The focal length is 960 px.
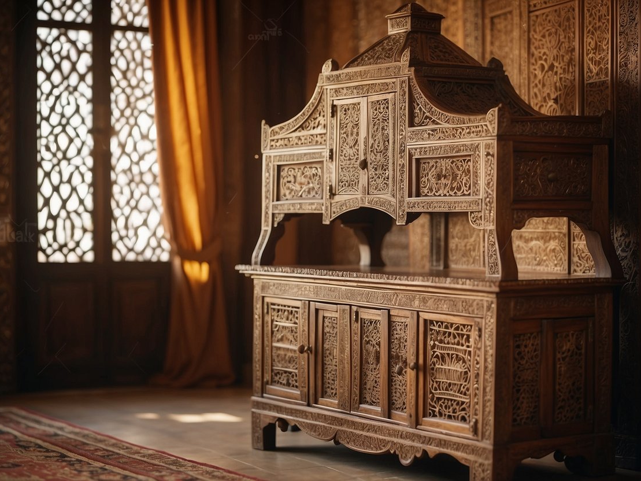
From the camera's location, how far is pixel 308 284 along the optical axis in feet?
16.9

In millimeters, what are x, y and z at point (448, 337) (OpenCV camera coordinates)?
(585, 443, 4393)

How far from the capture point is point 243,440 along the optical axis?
18.0 ft

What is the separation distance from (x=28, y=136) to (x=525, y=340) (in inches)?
168

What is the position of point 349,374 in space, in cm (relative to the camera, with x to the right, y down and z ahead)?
(15, 68, 488)

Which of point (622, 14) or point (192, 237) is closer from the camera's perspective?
point (622, 14)

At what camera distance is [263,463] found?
16.2 ft

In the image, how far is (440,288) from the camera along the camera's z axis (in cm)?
437

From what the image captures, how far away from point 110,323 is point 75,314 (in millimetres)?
274

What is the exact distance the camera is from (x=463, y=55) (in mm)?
4970

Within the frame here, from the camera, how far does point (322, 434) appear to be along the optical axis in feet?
16.5

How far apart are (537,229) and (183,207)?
303 cm

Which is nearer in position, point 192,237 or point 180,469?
point 180,469

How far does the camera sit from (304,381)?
5157 mm

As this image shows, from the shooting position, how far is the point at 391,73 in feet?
15.7

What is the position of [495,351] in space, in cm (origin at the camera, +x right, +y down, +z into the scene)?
(75, 48, 414)

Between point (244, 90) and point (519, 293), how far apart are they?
386cm

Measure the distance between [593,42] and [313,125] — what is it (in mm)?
1531

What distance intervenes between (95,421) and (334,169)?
2.27 meters

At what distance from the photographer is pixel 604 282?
176 inches

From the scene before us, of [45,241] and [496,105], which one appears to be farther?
[45,241]
